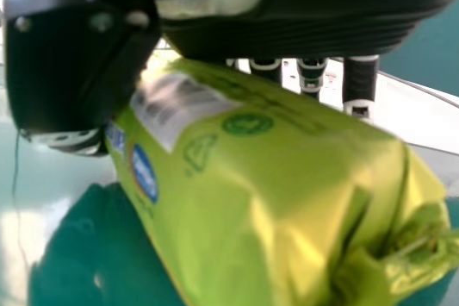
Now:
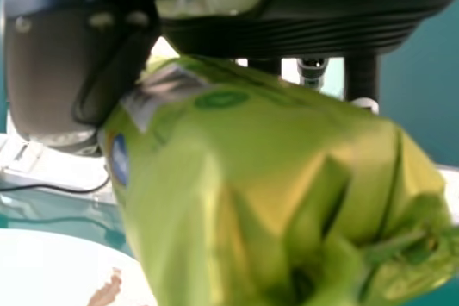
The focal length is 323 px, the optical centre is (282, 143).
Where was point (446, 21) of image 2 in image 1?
out of view
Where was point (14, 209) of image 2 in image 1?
out of view
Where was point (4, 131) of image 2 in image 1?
out of view
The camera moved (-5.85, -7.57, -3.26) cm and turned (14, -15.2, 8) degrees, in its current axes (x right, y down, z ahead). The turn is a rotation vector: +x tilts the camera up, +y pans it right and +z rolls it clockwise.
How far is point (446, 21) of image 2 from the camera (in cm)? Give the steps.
Match in image 1: out of view, so can't triangulate
Estimated depth: about 52.8 cm
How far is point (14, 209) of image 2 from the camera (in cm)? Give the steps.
Match in image 1: out of view, so can't triangulate
Estimated depth: about 40.2 cm
